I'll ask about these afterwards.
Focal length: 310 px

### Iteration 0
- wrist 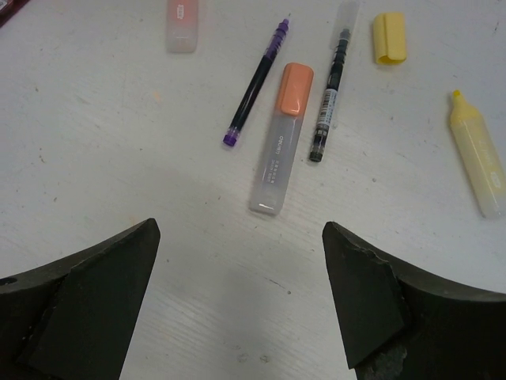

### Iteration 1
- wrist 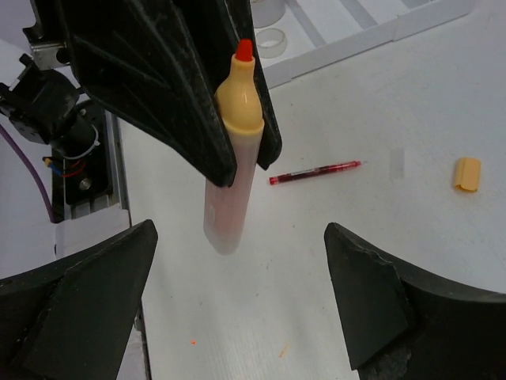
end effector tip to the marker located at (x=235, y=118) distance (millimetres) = 62
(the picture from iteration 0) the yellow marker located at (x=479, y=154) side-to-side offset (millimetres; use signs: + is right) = 177
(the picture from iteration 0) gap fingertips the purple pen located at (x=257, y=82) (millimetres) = 138
